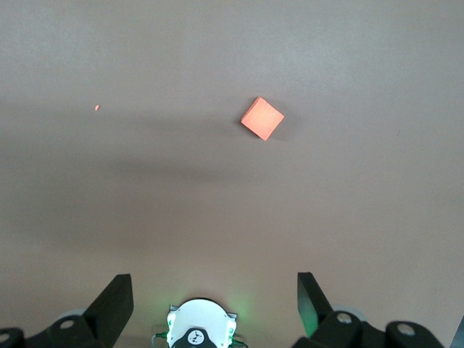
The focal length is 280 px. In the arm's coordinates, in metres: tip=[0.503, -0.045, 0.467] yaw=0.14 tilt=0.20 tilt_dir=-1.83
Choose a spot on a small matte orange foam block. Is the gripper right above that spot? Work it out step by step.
Small matte orange foam block: at (262, 117)
Spot straight below the gripper: (243, 138)
Gap right in the image ≈ 0.039 m
Gap up in the image ≈ 0.048 m
Image right, in the arm's axes = (cos(yaw), sin(yaw)) = (cos(0.14), sin(0.14)) = (0.990, 0.140)
Image up, in the arm's axes = (-sin(yaw), cos(yaw)) = (-0.140, 0.990)
Move = gap right × image right + gap up × image up = 0.039 × (0.990, 0.140) + 0.048 × (-0.140, 0.990) = (0.032, 0.053) m
Target = tip + move = (0.503, -0.045) + (0.032, 0.053) = (0.535, 0.008) m
Length of the move = √(0.032² + 0.053²) = 0.062 m
Lined up (within 0.02 m)? 0.062 ≥ 0.02, so no
